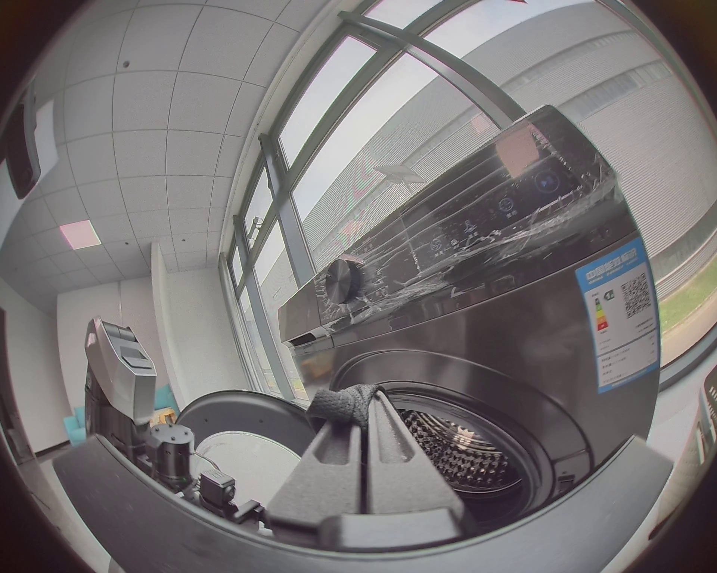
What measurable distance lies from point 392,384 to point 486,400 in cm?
12.4

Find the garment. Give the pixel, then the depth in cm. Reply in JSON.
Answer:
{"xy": [343, 403], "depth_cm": 7.0}

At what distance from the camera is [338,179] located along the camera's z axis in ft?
3.890

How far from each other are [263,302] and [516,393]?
8.844 feet

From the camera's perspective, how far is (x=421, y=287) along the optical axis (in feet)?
0.610

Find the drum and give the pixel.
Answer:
(456, 456)

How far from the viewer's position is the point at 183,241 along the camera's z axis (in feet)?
7.556

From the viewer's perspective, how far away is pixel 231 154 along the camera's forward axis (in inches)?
62.28

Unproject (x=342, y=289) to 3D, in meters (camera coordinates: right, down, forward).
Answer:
(-0.023, 0.005, 0.257)

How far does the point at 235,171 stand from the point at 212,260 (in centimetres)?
210.7

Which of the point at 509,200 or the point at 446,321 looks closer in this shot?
the point at 509,200

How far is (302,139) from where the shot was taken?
1.332 m

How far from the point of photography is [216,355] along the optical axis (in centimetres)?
272.9

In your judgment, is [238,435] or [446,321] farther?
[238,435]

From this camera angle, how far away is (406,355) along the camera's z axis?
0.721 feet

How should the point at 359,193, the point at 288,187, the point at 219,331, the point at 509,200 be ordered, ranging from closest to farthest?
the point at 509,200 → the point at 359,193 → the point at 288,187 → the point at 219,331

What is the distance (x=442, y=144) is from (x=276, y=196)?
4.496 feet

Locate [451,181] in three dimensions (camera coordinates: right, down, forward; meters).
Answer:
(0.087, -0.099, 0.160)

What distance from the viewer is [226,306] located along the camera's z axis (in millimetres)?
3069
